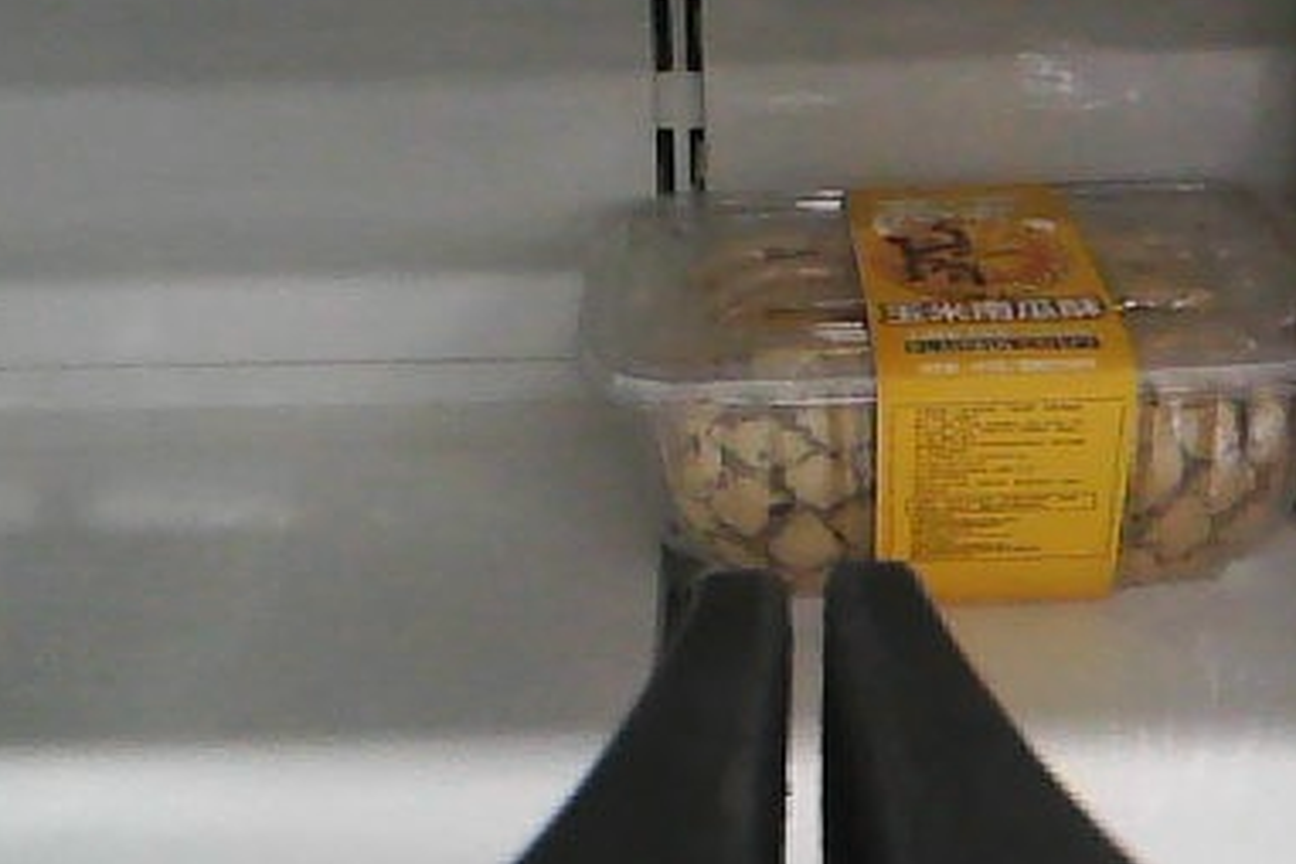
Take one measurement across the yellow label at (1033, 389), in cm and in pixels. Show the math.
Physical size ≈ 7.1 cm
Edges: (877, 402), (1135, 381)
Size in pixels = sqrt((1135 - 877)^2 + (402 - 381)^2) = 259 px
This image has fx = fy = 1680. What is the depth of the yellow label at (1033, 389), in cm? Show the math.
Distance from the camera = focal length * physical size / size in pixels = 1680 * 7.1 / 259 = 46.1 cm
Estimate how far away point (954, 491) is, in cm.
48.3
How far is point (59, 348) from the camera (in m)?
0.643
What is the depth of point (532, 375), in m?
0.645
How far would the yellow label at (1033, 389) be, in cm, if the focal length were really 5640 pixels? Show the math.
Distance from the camera = focal length * physical size / size in pixels = 5640 * 7.1 / 259 = 154.6 cm
